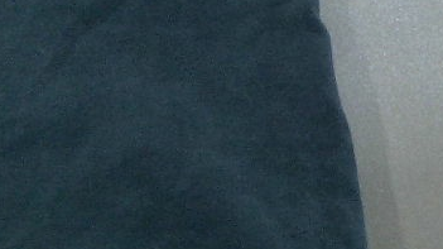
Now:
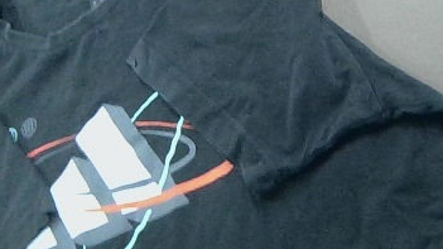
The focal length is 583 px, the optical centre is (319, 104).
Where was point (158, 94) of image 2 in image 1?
out of view
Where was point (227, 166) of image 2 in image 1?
out of view
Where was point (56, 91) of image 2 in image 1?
out of view
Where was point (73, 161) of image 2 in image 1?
out of view
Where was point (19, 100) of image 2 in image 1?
out of view
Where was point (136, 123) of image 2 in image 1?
out of view
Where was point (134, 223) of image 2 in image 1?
out of view
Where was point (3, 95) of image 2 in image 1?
out of view
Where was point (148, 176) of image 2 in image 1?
out of view
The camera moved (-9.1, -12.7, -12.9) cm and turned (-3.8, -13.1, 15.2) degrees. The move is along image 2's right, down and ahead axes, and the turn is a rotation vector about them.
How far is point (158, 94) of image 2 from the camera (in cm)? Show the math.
Same point in image 1: out of view, so can't triangulate
Depth by eye ≈ 47.6 cm
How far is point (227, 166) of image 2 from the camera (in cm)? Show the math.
Same point in image 1: out of view, so can't triangulate
Depth by eye ≈ 43.0 cm
